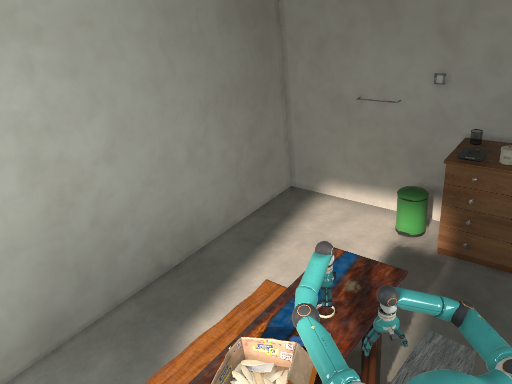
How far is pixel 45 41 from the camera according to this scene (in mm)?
2422

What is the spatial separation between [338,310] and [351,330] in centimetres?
12.6

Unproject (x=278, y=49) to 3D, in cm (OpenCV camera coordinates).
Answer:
(21.2, -134.4, 408.1)

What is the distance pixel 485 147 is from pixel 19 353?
11.327ft

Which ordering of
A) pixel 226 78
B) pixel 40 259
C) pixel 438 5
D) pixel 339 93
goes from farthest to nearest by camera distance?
pixel 339 93, pixel 226 78, pixel 438 5, pixel 40 259

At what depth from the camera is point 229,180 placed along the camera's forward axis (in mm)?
3917

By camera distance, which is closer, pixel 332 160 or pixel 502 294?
pixel 502 294

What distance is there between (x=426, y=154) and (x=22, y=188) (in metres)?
3.02

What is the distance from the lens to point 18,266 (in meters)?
2.57

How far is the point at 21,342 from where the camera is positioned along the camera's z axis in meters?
2.68

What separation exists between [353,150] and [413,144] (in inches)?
22.72

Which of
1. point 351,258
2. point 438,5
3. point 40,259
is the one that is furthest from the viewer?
point 438,5

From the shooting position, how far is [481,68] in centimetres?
312.9

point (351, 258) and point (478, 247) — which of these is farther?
point (478, 247)

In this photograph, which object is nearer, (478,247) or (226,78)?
(478,247)

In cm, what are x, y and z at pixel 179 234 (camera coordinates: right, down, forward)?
(-62.9, 35.0, 356.1)

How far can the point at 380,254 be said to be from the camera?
136.37 inches

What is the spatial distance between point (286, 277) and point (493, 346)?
2.07 m

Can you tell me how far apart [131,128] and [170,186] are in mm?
588

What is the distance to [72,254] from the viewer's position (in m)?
2.83

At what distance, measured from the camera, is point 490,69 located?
121.87 inches

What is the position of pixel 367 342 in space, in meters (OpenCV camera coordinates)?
(0.401, 0.541, 1.557)

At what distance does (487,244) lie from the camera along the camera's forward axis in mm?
3097
